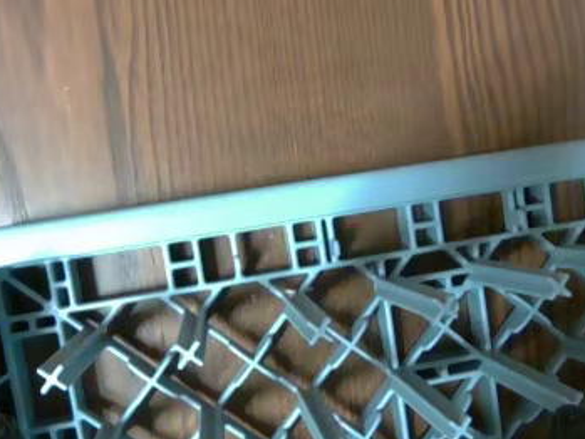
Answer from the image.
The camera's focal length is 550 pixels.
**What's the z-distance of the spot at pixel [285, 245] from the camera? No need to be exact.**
12 inches

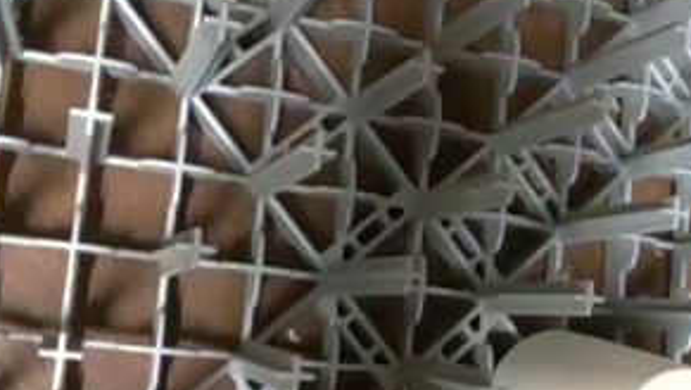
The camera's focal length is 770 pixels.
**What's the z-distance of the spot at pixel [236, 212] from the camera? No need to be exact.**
13 inches

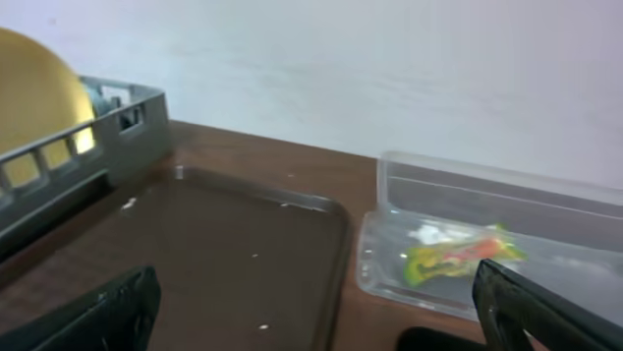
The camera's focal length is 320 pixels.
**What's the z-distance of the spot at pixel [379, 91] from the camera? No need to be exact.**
22 inches

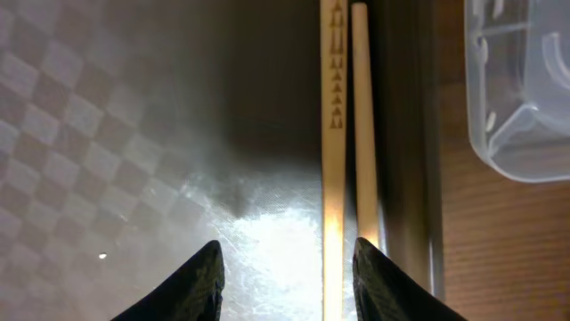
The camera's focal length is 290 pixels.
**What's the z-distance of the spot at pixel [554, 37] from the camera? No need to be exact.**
3 inches

